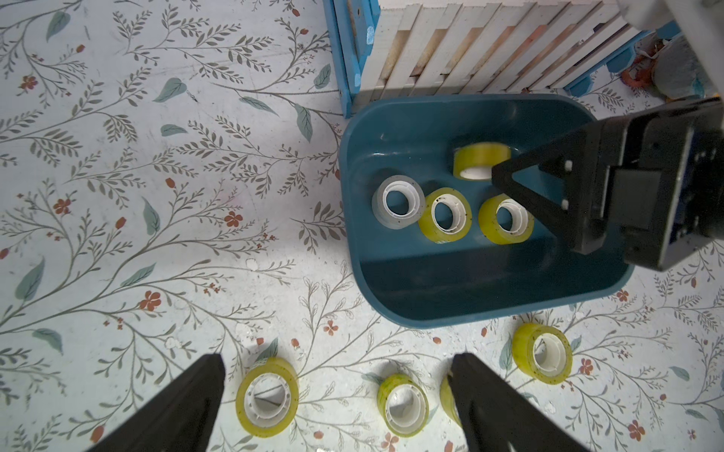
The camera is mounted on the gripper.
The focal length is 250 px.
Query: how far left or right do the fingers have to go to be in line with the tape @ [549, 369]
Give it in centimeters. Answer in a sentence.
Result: Centering the tool tip on the tape @ [549, 369] calls for a sideways translation of 19.1 centimeters right.
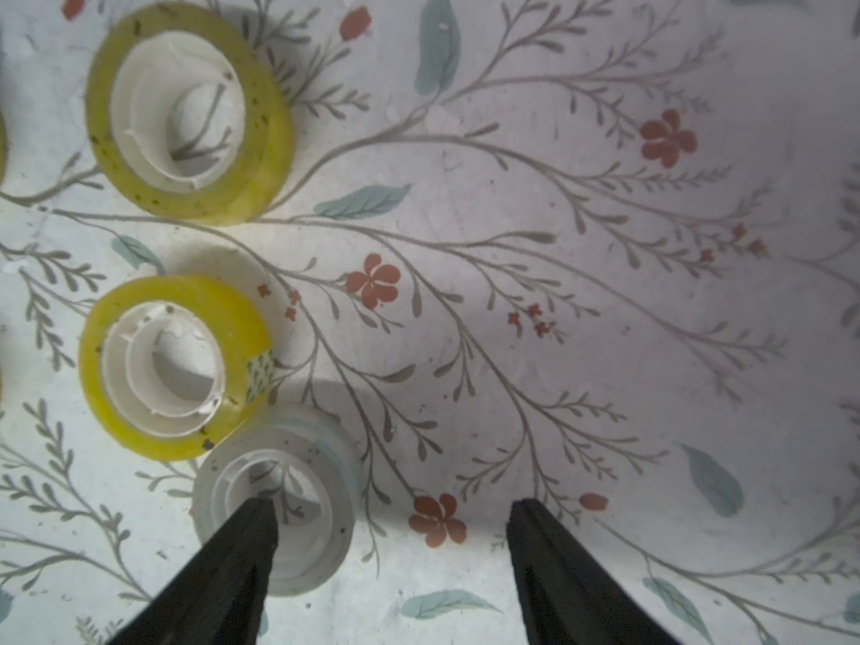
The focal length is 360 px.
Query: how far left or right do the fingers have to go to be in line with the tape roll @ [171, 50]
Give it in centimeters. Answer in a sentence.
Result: Centering the tool tip on the tape roll @ [171, 50] calls for a sideways translation of 5.7 centimeters left.
